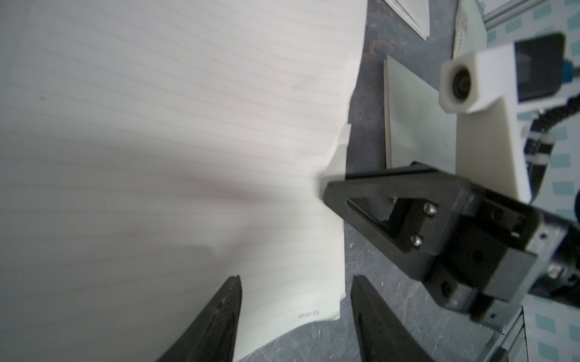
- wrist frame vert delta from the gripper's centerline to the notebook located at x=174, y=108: 7.0 centimetres up
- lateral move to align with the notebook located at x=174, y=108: 6.2 centimetres left
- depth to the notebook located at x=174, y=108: 10.6 centimetres
